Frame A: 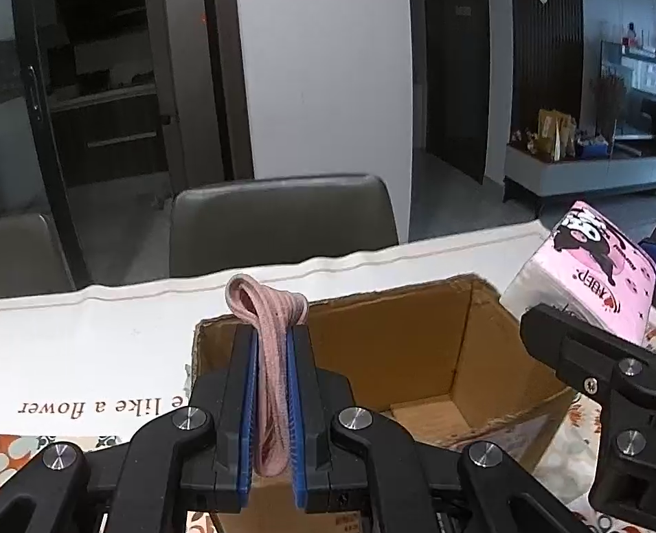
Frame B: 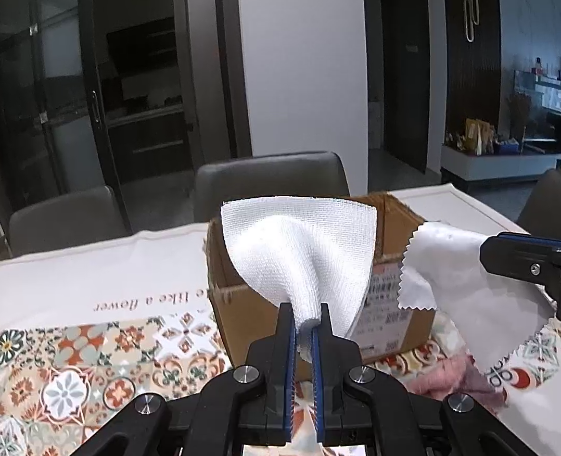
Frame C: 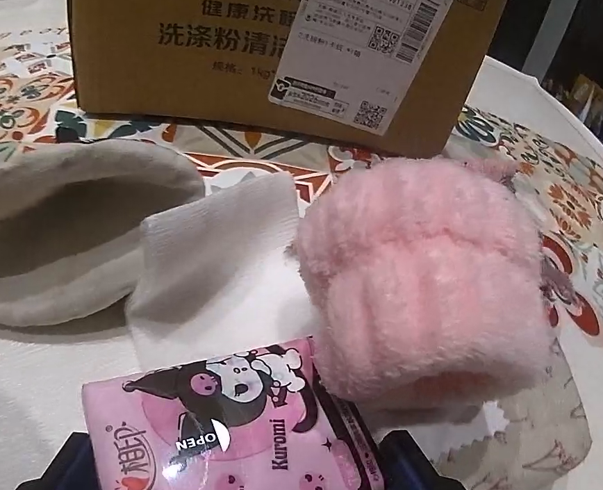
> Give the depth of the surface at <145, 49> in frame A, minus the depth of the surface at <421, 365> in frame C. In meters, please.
2.74
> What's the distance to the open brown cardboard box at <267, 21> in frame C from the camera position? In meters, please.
0.20
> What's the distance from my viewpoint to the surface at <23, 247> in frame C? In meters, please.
0.12
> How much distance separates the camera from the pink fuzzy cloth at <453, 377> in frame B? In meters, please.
0.25
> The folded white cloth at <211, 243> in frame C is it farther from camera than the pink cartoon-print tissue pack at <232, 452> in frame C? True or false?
true
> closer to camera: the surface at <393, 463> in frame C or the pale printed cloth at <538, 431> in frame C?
surface at <393, 463> in frame C
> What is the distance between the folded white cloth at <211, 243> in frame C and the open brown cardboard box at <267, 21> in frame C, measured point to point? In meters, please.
0.13
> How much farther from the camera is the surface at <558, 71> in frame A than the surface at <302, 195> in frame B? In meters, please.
1.50
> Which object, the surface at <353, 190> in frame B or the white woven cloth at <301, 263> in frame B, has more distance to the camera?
surface at <353, 190> in frame B
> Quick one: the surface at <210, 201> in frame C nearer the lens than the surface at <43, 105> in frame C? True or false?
true
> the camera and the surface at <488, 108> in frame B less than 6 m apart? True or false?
true
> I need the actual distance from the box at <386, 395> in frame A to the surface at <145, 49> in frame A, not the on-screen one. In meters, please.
3.40
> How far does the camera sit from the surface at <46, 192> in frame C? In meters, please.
0.11
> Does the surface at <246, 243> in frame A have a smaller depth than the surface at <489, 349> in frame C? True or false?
false
